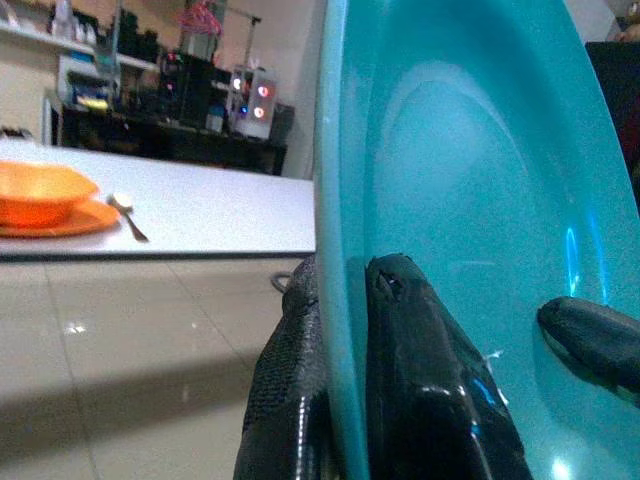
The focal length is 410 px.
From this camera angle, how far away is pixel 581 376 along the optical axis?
5.60 inches

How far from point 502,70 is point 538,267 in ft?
0.246

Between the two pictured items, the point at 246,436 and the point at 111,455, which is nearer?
the point at 246,436

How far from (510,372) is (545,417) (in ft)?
0.058

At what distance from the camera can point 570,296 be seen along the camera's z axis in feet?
0.528

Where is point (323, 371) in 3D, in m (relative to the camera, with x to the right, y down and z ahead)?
(0.000, 0.020, 0.063)

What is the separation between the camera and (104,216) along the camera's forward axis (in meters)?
0.620

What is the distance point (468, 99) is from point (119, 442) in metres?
1.081

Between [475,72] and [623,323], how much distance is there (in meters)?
0.100

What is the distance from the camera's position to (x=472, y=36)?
13.8 cm

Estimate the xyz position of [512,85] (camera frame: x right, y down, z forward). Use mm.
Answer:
(71, -59, 154)

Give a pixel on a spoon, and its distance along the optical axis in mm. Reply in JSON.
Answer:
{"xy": [125, 212], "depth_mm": 674}

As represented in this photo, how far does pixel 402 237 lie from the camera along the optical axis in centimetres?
10.6

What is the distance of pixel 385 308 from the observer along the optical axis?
0.070 metres

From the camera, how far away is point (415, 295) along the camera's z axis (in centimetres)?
7.1

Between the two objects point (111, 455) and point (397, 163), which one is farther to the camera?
point (111, 455)

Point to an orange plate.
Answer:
[45, 200]

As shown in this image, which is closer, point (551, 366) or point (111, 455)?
point (551, 366)

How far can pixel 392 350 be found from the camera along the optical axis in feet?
0.205
